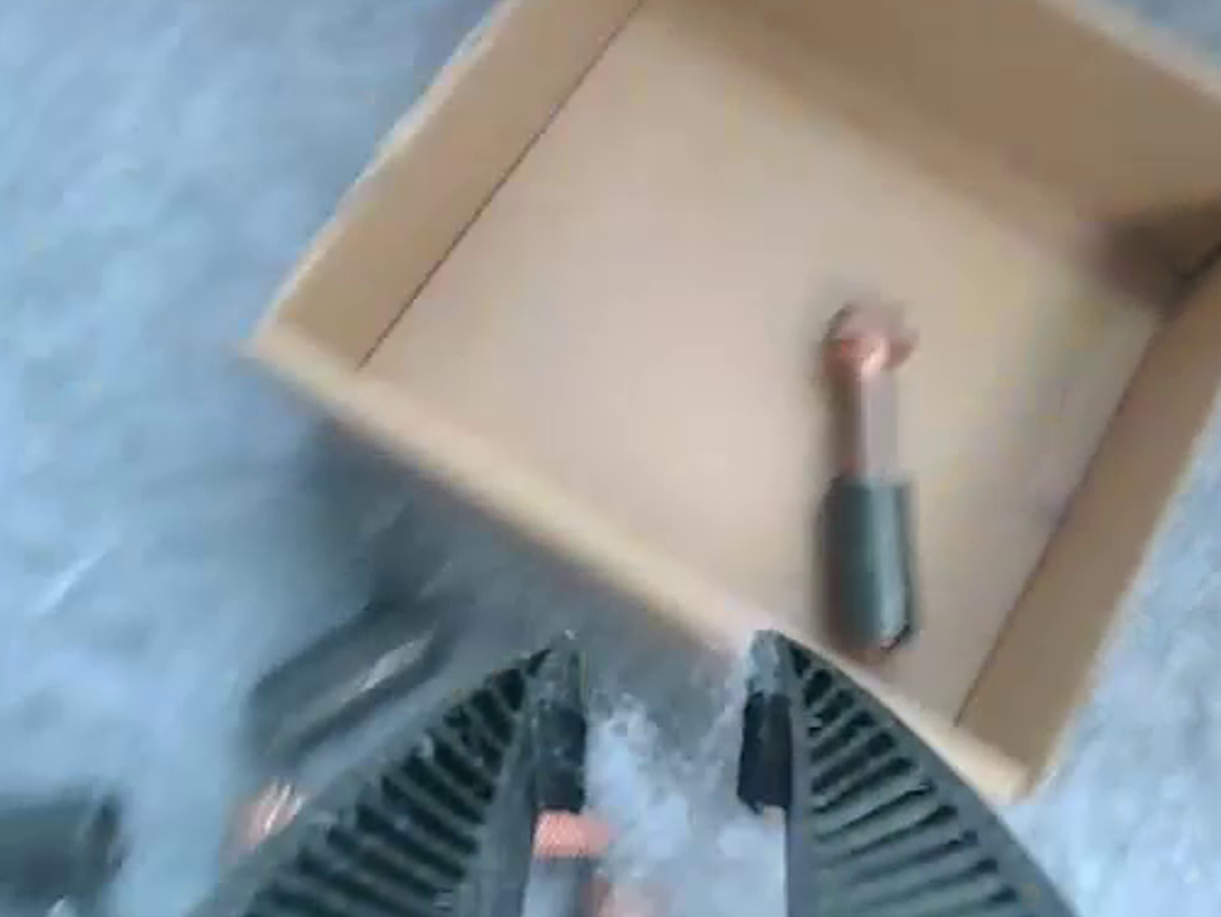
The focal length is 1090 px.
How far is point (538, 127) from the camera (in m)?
0.255
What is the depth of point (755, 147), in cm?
26.4
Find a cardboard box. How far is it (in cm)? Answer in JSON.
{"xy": [762, 96], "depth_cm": 26.8}
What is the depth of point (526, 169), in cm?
25.6
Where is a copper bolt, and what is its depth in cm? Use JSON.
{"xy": [563, 837], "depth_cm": 21.7}
